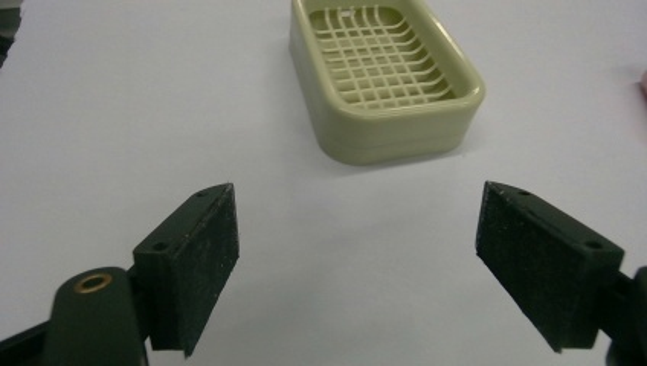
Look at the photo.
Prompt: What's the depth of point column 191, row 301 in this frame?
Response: 70 mm or so.

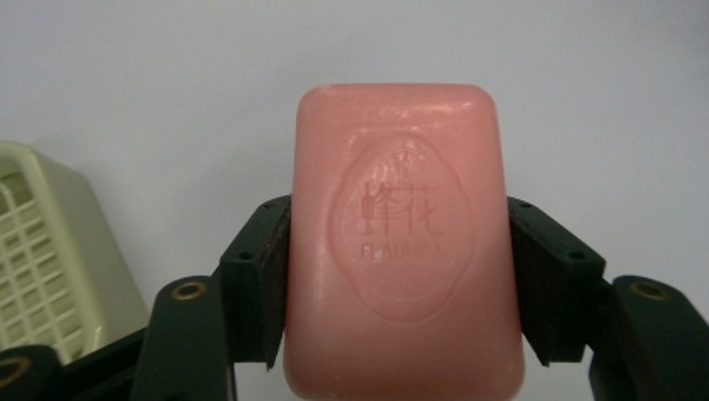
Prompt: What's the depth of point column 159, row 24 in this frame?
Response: 227 mm or so.

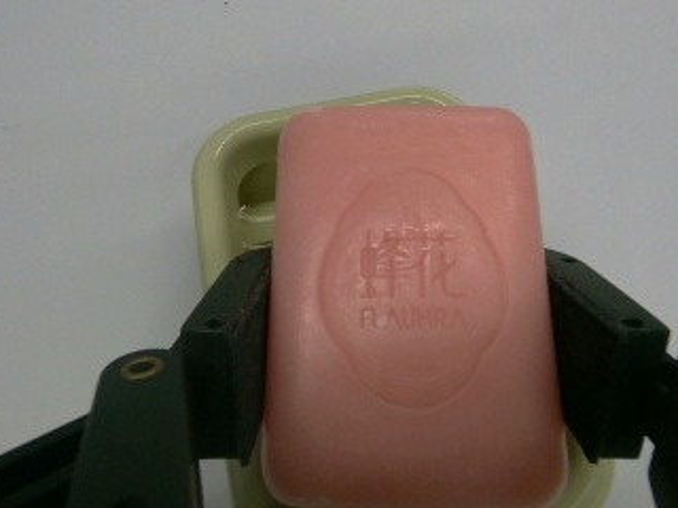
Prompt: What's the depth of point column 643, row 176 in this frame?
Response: 160 mm or so.

